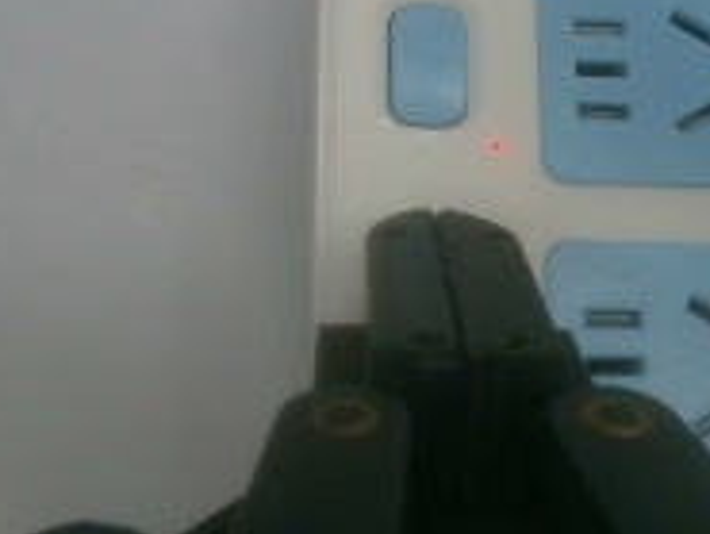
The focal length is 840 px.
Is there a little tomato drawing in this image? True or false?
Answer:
false
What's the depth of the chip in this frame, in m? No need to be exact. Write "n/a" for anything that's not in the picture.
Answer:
n/a
camera to the spot at (700, 174) distance pls
[m] No need to be exact.
Answer:
0.12m from the camera.
